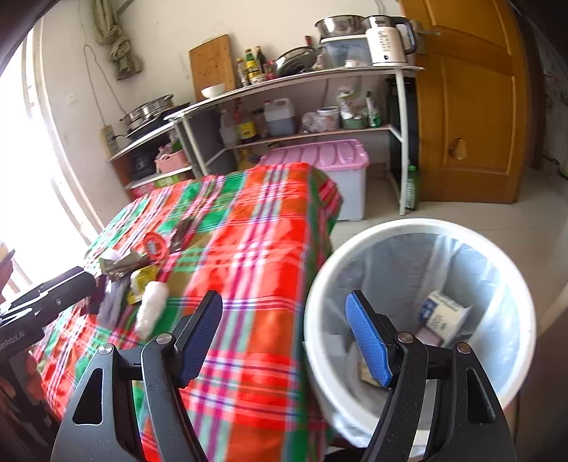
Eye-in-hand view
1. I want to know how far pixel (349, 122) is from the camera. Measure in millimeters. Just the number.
989
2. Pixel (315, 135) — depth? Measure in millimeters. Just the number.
1064
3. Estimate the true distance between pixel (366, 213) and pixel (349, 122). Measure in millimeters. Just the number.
490
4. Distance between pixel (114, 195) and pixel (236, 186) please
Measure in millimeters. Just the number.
1314
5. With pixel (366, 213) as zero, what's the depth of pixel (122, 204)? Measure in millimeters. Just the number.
175
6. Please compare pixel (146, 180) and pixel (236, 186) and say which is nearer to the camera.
pixel (236, 186)
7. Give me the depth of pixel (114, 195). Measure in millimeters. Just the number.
1159
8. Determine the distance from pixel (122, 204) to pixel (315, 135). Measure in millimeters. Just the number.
1354
